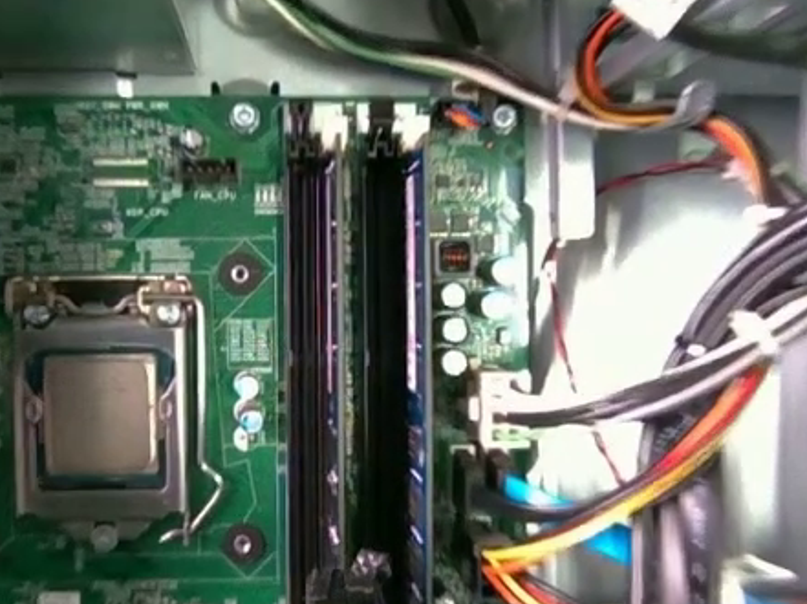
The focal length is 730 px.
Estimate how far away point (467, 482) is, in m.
0.184
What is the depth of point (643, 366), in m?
0.221
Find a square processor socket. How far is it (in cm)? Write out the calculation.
Location: (101, 423)
Edges: (101, 354), (101, 478)
Span in the image = 478 - 354 = 124 px
Actual span ≈ 3.4 cm
Depth = focal length × actual span / span in the image = 730 × 3.4 / 124 = 20.0 cm
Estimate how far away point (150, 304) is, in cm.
20.0
